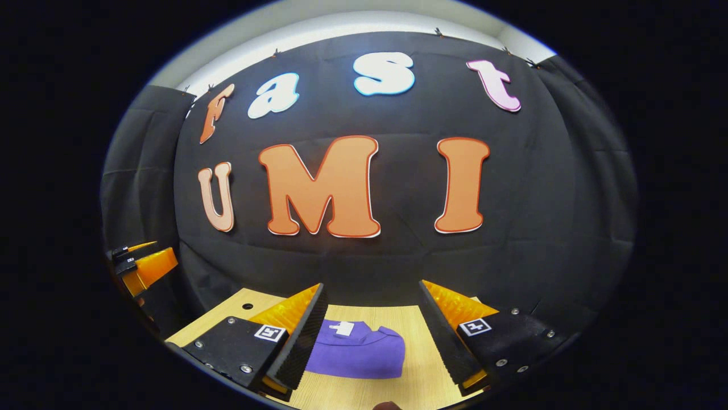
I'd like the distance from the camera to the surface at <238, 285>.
Approximately 67.6 cm.
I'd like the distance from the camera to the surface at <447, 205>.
Approximately 47.3 cm.
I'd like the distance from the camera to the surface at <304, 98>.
Approximately 42.9 cm.
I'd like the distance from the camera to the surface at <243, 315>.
Approximately 48.8 cm.
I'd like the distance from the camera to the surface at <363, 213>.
Approximately 49.4 cm.
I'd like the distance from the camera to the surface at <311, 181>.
Approximately 47.5 cm.
